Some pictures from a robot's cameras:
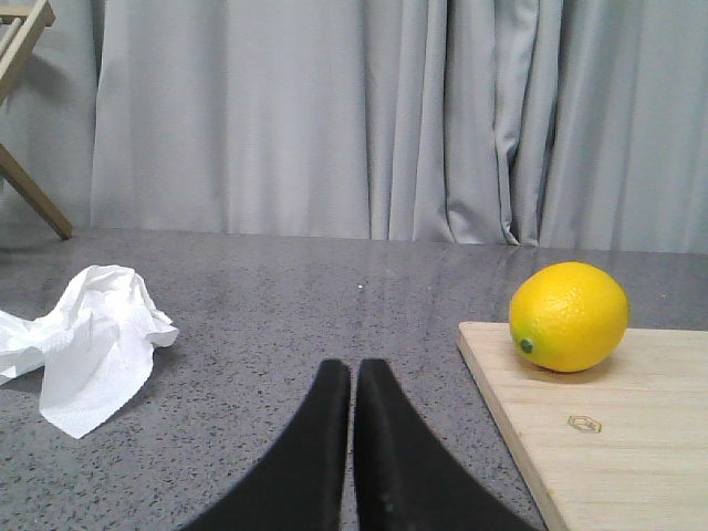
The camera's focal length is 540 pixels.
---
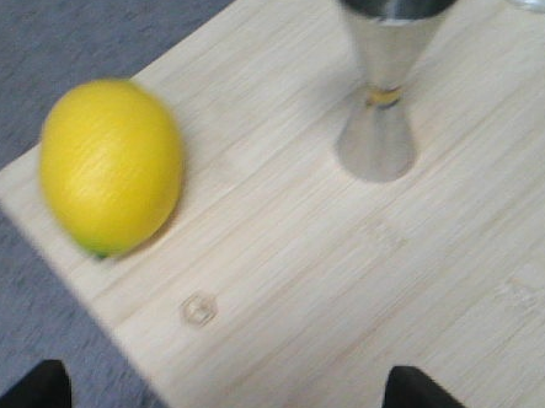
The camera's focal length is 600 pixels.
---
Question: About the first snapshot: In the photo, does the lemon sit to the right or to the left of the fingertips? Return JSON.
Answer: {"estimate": "right"}

